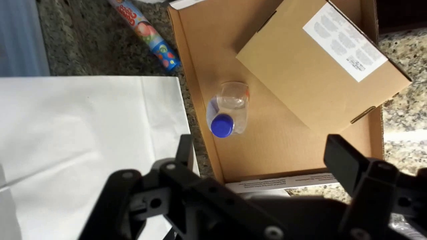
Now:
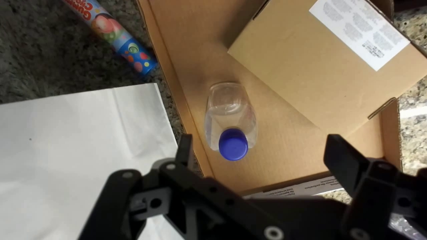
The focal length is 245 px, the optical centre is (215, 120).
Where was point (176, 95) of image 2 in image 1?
[193, 88]
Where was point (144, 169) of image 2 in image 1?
[157, 138]
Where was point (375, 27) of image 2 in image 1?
[357, 44]
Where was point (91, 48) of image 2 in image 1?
[133, 46]
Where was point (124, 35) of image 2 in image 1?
[158, 38]
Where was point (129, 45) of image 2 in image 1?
[160, 46]
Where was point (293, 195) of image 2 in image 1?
[285, 186]
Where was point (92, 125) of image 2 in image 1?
[124, 98]
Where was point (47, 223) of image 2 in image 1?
[92, 146]
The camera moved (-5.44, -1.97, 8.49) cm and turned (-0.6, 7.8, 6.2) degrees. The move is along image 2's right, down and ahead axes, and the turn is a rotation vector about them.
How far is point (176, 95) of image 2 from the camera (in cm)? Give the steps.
Match in image 1: (193, 88)
Lens distortion: small
Corrected for the turn = (193, 88) rotated by (0.6, -7.8, -6.2) degrees = (155, 89)
Parallax in x = 155 − 176 = -21 px
Pixels from centre = 155 − 215 = -60 px
Depth = (focal length × move right − pixels from centre × move ahead) / parallax = (245 × (-5.44) − (-60) × 8.49) / (-21) = (-1332.8 − (-509.4)) / (-21) = -823.4 / (-21) = 39.2 cm
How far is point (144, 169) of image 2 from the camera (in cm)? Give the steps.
Match in image 1: (157, 138)
Lens distortion: small
Corrected for the turn = (157, 138) rotated by (0.6, -7.8, -6.2) degrees = (123, 144)
Parallax in y = 144 − 169 = -25 px
Pixels from centre = 144 − 120 = 24 px
Depth = (focal length × move down − pixels from centre × move ahead) / parallax = (245 × (-1.97) − 24 × 8.49) / (-25) = (-482.65 − 203.76) / (-25) = -686.41 / (-25) = 27.5 cm
